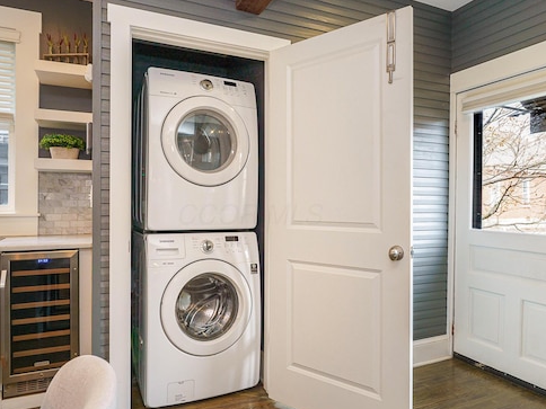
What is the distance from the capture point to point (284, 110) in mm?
2246

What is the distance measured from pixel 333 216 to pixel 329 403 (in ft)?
3.19

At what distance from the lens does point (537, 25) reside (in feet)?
8.37

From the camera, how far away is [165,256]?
214cm

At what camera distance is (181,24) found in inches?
82.6

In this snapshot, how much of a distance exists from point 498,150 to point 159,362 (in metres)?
2.63

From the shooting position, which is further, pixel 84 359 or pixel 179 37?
pixel 179 37

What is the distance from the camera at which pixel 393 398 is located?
1806mm

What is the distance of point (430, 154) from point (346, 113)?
1.31 metres

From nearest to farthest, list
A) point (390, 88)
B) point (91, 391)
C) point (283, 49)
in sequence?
point (91, 391)
point (390, 88)
point (283, 49)

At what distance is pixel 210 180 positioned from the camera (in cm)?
226

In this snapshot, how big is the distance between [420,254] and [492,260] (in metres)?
0.46

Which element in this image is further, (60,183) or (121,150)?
(60,183)

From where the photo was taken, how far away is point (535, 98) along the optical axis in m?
2.59

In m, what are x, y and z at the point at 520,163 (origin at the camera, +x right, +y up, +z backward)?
(1.63, 0.27, -2.69)

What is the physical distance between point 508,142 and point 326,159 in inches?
59.2

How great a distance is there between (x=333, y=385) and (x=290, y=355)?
0.96 ft

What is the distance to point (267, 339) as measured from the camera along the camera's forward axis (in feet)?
7.71

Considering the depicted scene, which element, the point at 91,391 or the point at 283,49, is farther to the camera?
the point at 283,49

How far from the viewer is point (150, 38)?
6.79 feet

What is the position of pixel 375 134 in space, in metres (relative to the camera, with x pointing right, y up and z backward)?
(0.49, 0.34, -1.92)

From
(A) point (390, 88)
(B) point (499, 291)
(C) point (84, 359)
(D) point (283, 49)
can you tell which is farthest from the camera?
(B) point (499, 291)

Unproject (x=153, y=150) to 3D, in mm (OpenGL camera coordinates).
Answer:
(-657, 297, -2115)
